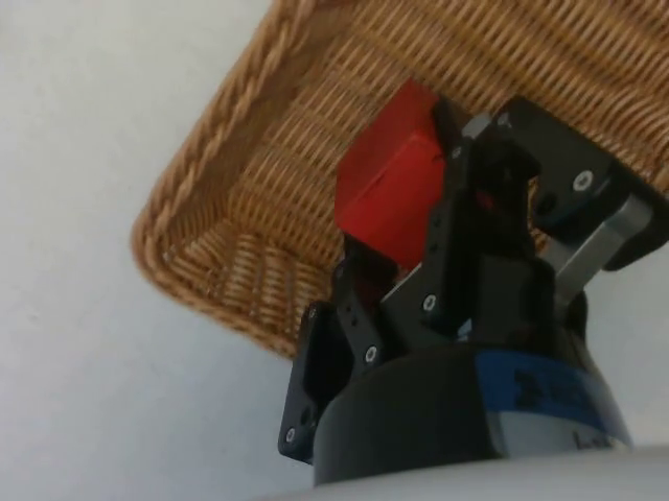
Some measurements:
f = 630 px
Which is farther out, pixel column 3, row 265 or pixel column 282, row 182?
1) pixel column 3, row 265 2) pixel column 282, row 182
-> 1
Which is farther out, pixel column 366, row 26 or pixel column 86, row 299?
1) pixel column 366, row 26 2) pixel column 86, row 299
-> 2
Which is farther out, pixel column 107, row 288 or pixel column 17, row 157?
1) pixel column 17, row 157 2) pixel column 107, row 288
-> 2
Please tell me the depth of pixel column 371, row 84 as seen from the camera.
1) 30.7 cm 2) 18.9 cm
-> 1
